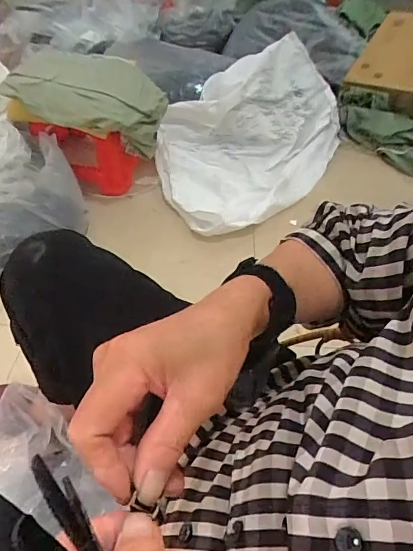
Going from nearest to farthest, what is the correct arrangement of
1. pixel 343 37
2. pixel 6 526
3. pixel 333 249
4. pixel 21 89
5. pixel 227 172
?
pixel 6 526 → pixel 333 249 → pixel 21 89 → pixel 227 172 → pixel 343 37

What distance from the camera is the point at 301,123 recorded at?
57.98 inches

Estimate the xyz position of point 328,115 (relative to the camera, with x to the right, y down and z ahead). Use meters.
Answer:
(0.428, -0.561, 1.507)

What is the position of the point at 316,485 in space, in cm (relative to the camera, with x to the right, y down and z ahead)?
(5.3, 10.2, 20.8)

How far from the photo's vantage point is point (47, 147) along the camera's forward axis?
1.161 metres

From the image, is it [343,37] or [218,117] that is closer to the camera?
[218,117]

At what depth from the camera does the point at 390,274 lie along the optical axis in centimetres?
31.2

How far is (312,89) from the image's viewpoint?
151.3 cm

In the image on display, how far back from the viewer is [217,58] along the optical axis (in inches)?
58.46

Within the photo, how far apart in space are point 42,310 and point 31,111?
0.797 meters

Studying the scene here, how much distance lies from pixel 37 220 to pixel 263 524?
1.003 meters

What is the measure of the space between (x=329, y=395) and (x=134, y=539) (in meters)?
0.143

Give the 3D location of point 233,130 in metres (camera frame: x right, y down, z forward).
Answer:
(0.090, -0.480, 1.415)

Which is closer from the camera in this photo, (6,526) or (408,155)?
(6,526)

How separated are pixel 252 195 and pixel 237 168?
11.6 centimetres

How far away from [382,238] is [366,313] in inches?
2.37

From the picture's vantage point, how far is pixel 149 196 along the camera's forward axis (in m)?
1.354

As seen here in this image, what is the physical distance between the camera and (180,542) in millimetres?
304

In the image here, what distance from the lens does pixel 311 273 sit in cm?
34.8

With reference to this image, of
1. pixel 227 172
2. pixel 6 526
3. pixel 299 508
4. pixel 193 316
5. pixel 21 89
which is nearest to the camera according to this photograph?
pixel 6 526

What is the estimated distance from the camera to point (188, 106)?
1.392 meters

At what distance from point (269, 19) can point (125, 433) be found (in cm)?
152.9

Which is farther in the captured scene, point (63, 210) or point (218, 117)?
point (218, 117)
